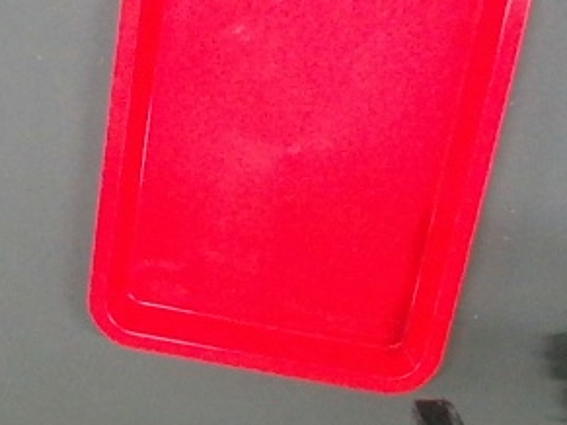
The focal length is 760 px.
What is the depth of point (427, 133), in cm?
54.1
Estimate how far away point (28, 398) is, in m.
0.618
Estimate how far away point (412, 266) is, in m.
0.565
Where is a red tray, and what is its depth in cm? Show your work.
Pixel: (304, 137)
Opposite edges: (109, 110), (492, 171)
Apparent size = sqrt((492 - 109)^2 + (171 - 110)^2) = 388 px
Real size ≈ 26.8 cm
Depth = focal length * real size / apparent size = 760 * 26.8 / 388 = 52.5 cm
